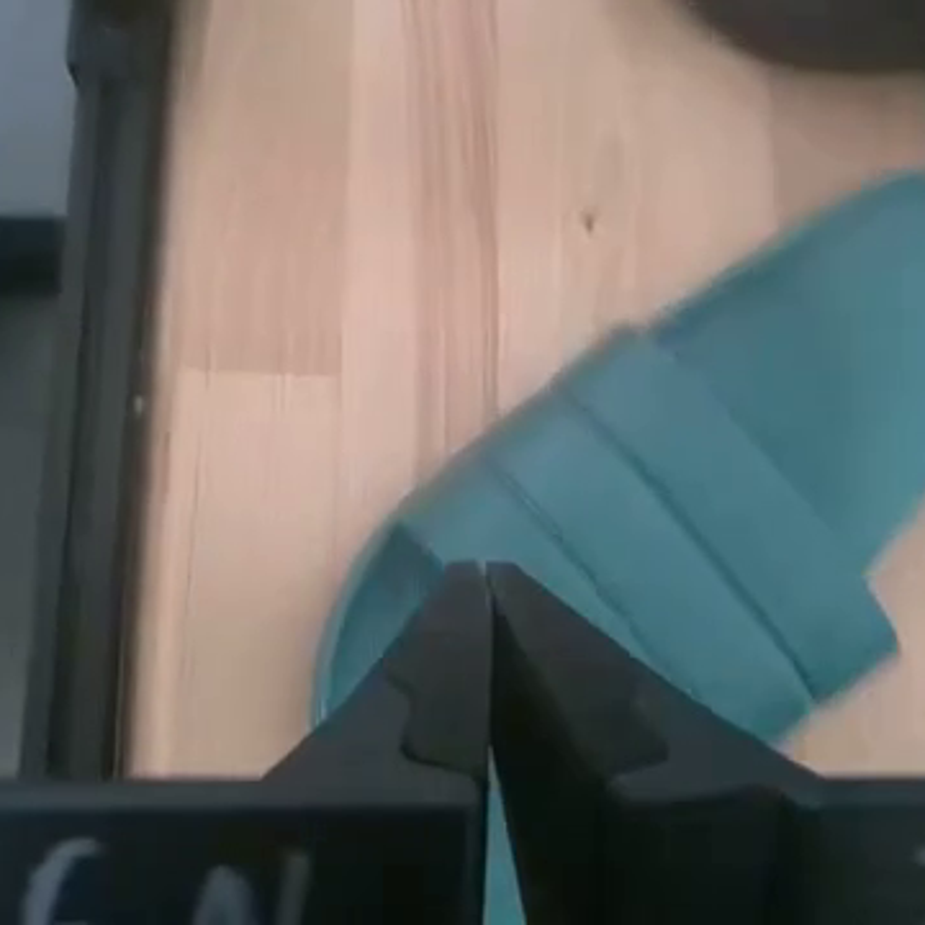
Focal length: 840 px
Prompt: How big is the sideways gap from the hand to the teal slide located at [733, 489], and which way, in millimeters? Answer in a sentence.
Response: That's 56 mm to the right.

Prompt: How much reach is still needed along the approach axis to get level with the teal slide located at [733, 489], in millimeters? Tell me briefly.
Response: Approx. 71 mm.

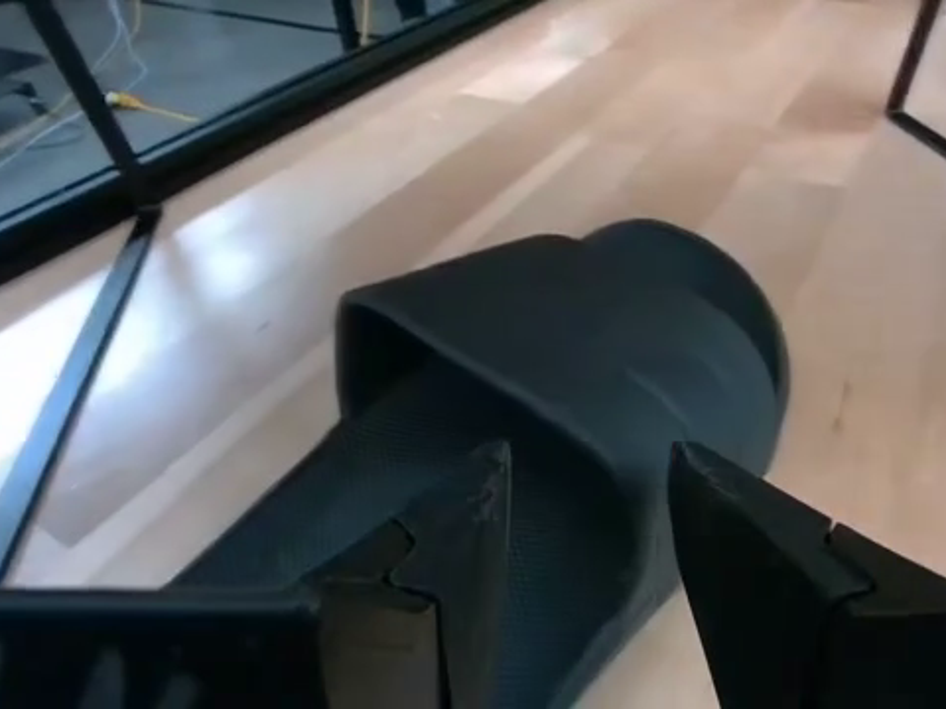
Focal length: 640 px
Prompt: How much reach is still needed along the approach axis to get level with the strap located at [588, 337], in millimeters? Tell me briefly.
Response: Approx. 39 mm.

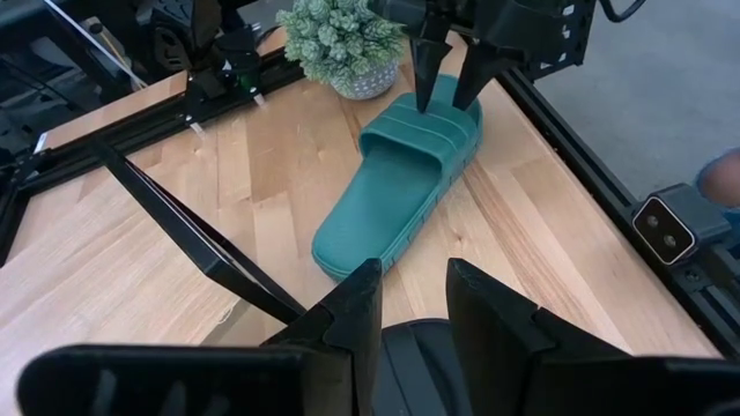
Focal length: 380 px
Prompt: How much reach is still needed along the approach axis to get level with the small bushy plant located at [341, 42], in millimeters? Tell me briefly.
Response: Approx. 363 mm.

